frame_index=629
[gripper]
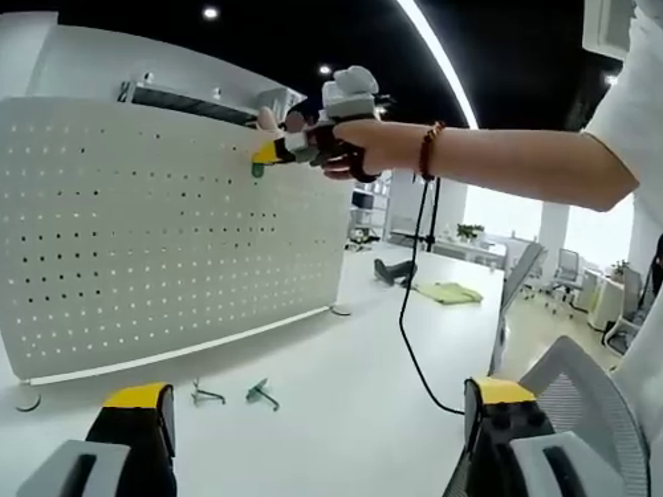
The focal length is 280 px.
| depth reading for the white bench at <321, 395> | 0.364 meters |
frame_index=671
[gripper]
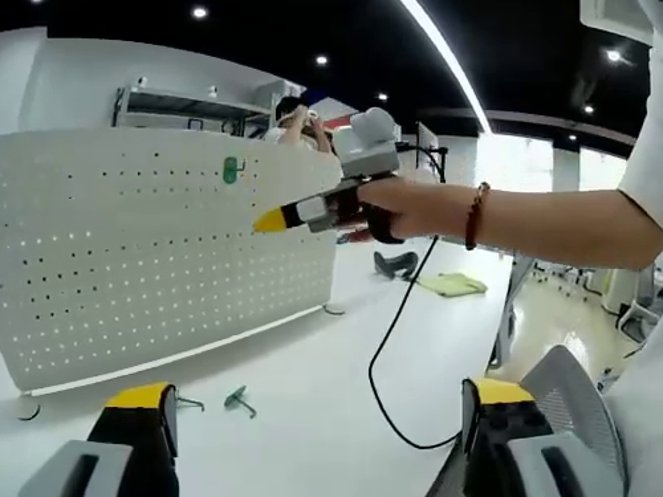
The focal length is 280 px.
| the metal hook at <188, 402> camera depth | 0.311 meters |
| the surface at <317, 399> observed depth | 0.364 meters |
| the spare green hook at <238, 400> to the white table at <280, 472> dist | 0.132 meters |
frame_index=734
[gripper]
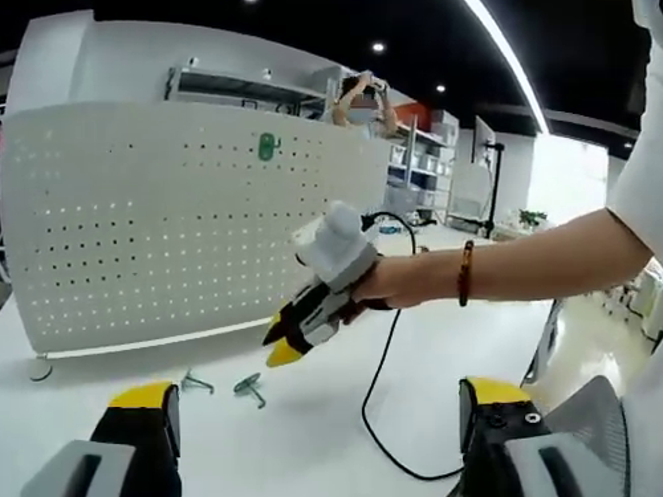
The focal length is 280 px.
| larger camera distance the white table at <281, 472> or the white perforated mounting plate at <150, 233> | the white perforated mounting plate |
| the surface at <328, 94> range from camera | 2.506 meters |
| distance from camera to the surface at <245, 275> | 0.453 meters |
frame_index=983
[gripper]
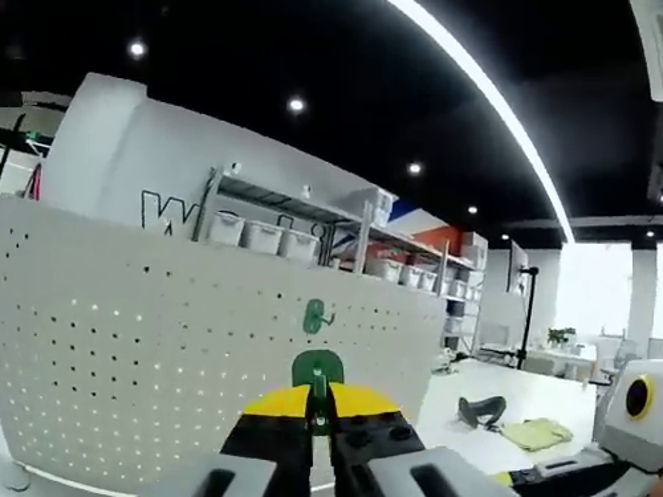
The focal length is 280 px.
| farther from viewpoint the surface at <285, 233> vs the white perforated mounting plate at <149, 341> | the surface at <285, 233> |
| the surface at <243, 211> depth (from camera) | 2.690 meters |
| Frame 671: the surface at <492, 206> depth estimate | 0.231 meters |
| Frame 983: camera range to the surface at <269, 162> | 2.887 meters |
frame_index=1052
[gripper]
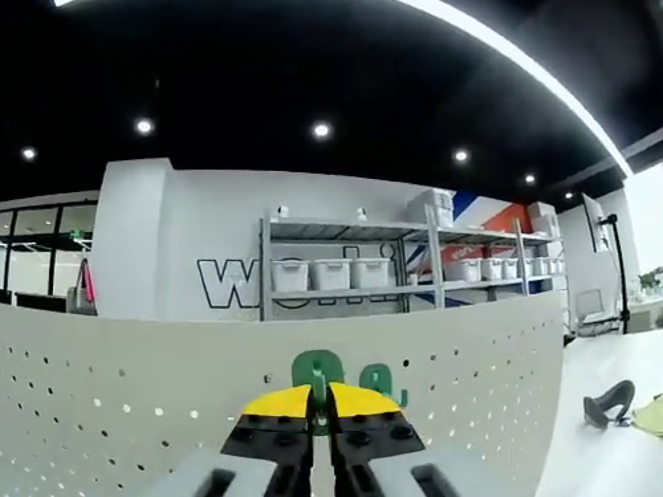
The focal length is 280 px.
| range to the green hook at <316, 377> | 0.117 meters |
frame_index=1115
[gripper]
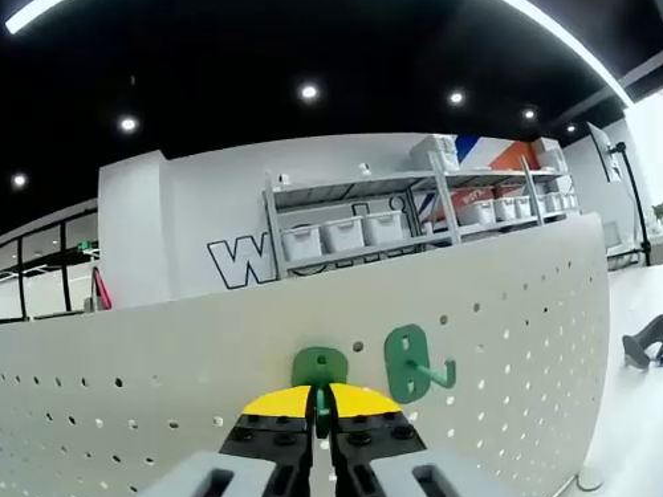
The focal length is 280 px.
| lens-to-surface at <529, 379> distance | 0.156 meters |
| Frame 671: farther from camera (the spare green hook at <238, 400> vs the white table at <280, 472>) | the spare green hook |
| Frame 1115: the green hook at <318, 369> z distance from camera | 0.120 meters |
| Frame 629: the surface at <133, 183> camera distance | 0.285 meters |
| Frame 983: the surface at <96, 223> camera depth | 0.207 meters |
